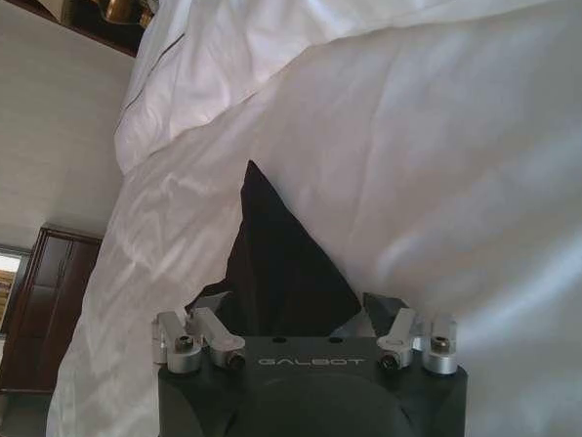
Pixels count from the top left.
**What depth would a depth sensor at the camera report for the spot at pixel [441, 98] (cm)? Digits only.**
21.6

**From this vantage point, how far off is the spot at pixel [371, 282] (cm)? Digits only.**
21.9

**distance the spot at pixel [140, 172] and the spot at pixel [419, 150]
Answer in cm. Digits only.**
96.8

